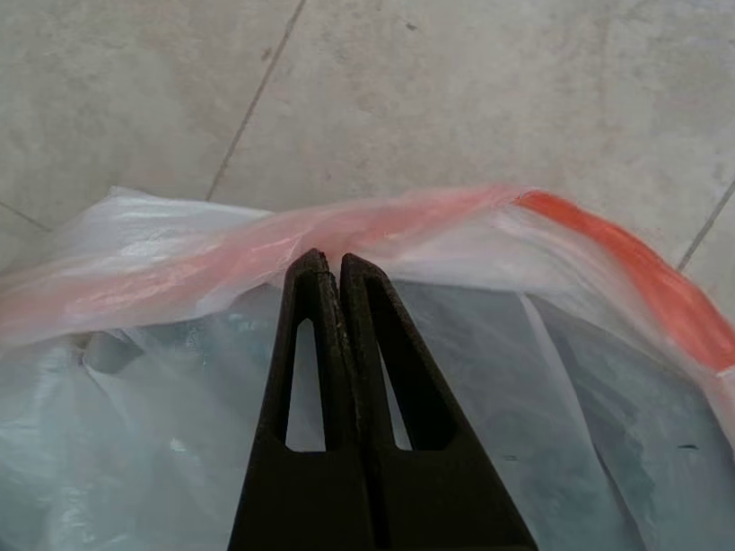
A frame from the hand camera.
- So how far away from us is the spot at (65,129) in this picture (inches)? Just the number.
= 17.0
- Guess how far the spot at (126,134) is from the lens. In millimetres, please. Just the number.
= 428
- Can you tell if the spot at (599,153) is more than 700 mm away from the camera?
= nope
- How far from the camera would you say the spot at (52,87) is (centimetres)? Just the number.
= 42.9
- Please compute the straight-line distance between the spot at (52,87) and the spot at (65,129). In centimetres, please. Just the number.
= 3.5
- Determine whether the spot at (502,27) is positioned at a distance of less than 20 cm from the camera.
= nope
